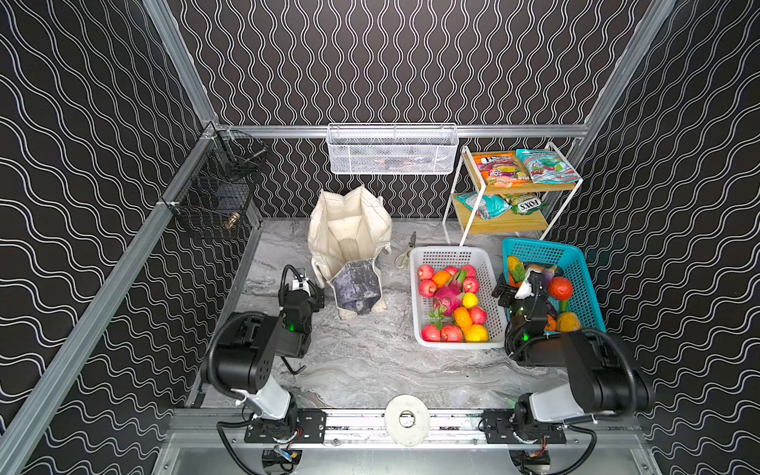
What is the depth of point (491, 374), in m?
0.851
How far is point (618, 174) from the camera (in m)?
0.838
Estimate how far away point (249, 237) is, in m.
1.233
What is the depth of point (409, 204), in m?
1.212
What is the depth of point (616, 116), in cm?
85.8
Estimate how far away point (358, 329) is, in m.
0.931
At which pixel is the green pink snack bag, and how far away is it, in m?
(544, 167), 0.862 m
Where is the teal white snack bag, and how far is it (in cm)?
(490, 206), 101.0 cm
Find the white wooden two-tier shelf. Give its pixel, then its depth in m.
(515, 189), 0.838 m
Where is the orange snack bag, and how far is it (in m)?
(498, 170), 0.841 m
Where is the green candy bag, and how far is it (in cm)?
(523, 204), 101.9 cm
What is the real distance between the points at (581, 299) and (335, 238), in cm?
84.4
